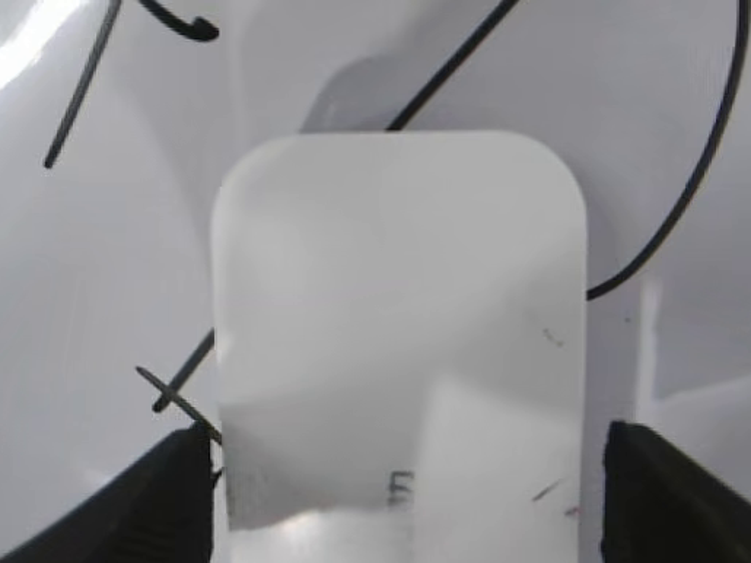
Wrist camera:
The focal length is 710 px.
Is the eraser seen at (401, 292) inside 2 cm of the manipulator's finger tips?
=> no
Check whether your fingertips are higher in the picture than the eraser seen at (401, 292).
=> no
